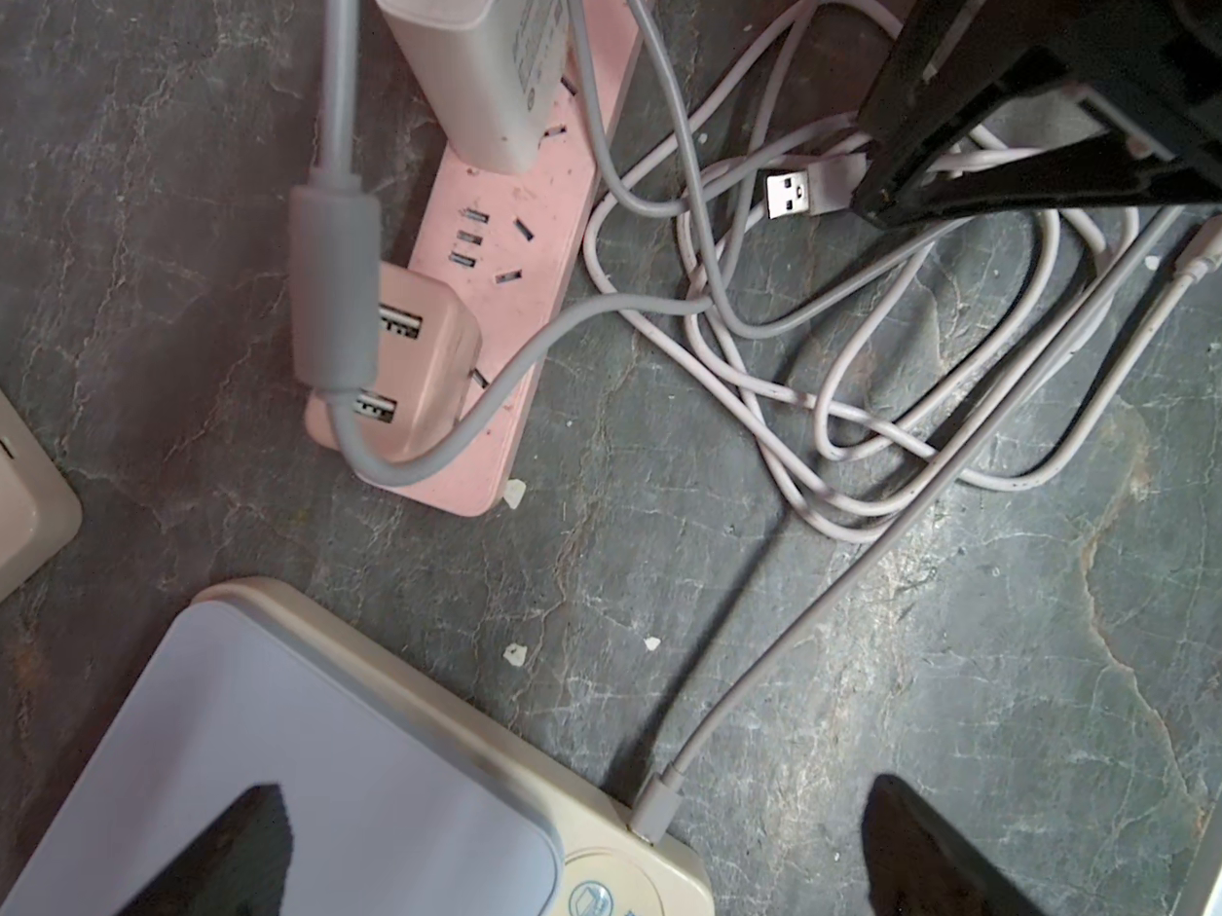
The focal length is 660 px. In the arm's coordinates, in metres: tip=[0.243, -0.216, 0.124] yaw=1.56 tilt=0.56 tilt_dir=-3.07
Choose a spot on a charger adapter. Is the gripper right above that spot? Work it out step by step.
Charger adapter: pixel (473, 5)
Spot straight below the gripper: (591, 643)
Error right in the picture ≈ -0.021 m
Error up in the picture ≈ 0.136 m
Picture right, in the arm's axes = (cos(yaw), sin(yaw)) = (cos(1.56), sin(1.56)) = (0.011, 1.000)
Picture up, in the arm's axes = (-sin(yaw), cos(yaw)) = (-1.000, 0.011)
Move = error right × picture right + error up × picture up = -0.021 × (0.011, 1.000) + 0.136 × (-1.000, 0.011) = (-0.136, -0.020) m
Target = tip + move = (0.243, -0.216) + (-0.136, -0.020) = (0.107, -0.236) m
Length of the move = √((-0.136)² + (-0.020)²) = 0.137 m
Lined up (within 0.02 m)? 0.137 ≥ 0.02, so no
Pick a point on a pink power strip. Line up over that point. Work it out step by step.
Pink power strip: pixel (499, 233)
Spot straight below the gripper: (591, 643)
Error right in the picture ≈ -0.025 m
Error up in the picture ≈ 0.115 m
Picture right, in the arm's axes = (cos(yaw), sin(yaw)) = (cos(1.56), sin(1.56)) = (0.011, 1.000)
Picture up, in the arm's axes = (-sin(yaw), cos(yaw)) = (-1.000, 0.011)
Move = error right × picture right + error up × picture up = -0.025 × (0.011, 1.000) + 0.115 × (-1.000, 0.011) = (-0.115, -0.024) m
Target = tip + move = (0.243, -0.216) + (-0.115, -0.024) = (0.128, -0.240) m
Length of the move = √((-0.115)² + (-0.024)²) = 0.117 m
Lined up before the move (within 0.02 m)? 0.117 ≥ 0.02, so no
